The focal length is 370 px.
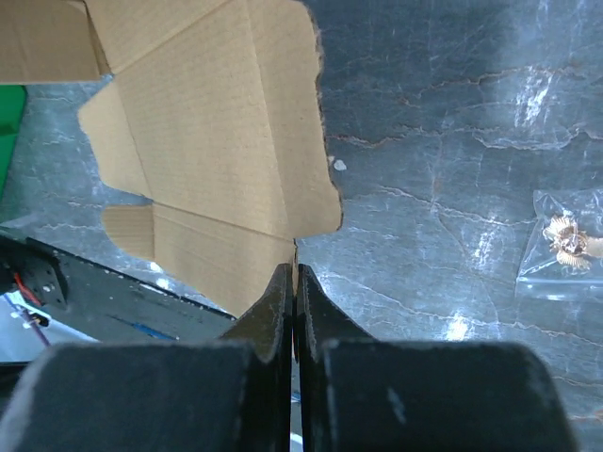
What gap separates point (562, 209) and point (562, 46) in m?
0.072

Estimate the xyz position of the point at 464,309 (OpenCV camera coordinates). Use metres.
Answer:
(0.098, 0.050, 0.219)

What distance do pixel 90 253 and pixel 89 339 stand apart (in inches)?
5.62

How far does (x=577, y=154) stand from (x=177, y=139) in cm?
20.3

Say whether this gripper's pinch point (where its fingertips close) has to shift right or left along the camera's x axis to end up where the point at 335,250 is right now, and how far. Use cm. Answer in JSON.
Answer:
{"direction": "right", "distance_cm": 2.5}

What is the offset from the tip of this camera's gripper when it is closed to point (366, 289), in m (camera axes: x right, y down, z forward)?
(0.046, 0.023, 0.093)

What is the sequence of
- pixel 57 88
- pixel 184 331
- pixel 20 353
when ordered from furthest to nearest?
1. pixel 20 353
2. pixel 184 331
3. pixel 57 88

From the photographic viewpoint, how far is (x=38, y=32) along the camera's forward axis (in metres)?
0.209

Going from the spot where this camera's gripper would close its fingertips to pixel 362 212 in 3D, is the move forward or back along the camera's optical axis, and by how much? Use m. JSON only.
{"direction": "forward", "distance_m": 0.070}

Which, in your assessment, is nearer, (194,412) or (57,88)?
(194,412)

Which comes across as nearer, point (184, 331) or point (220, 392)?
point (220, 392)

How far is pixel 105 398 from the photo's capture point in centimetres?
3.1

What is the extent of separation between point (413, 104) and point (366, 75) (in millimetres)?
27

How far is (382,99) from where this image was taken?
0.610ft

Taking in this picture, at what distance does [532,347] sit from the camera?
0.692 ft

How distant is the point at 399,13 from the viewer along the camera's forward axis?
0.546ft

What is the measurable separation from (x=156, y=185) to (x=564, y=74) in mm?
240

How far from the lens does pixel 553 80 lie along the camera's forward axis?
0.154 metres

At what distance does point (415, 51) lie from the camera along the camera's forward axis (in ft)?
0.559

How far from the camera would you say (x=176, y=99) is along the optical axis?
7.92 inches

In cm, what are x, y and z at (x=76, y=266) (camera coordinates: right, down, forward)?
(-23.4, 4.1, 38.2)

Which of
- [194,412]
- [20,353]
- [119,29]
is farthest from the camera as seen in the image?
[20,353]

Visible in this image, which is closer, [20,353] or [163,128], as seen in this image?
[163,128]

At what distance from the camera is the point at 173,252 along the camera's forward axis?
26.4 cm

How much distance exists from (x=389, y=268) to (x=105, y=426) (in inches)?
8.32

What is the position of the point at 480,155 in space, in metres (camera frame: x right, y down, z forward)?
(0.088, -0.035, 0.179)

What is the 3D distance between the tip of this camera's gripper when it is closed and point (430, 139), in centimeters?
9.9
